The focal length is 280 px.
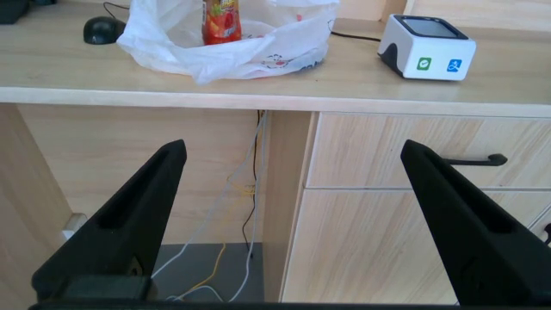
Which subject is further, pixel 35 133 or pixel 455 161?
pixel 35 133

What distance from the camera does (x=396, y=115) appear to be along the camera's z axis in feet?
1.24

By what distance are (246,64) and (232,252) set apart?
3.404ft

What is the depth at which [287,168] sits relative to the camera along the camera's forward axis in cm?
55.8

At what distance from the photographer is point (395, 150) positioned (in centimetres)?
41.7

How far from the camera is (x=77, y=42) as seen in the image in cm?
46.3

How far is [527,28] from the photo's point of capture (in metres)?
0.81

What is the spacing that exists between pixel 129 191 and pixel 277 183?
628 mm

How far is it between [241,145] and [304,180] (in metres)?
0.54

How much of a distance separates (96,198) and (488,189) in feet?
4.03

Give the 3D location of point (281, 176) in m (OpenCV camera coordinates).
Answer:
(0.012, 0.032, 0.650)

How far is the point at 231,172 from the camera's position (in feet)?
3.39

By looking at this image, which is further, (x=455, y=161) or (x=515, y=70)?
(x=515, y=70)

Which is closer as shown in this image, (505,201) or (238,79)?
(238,79)

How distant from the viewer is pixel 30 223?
90.8cm

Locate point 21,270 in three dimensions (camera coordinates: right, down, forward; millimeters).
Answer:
(-795, 337, 888)

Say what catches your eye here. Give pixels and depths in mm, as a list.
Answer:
- black mouse (102, 31): 464 mm

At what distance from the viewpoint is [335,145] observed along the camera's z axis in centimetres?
40.2
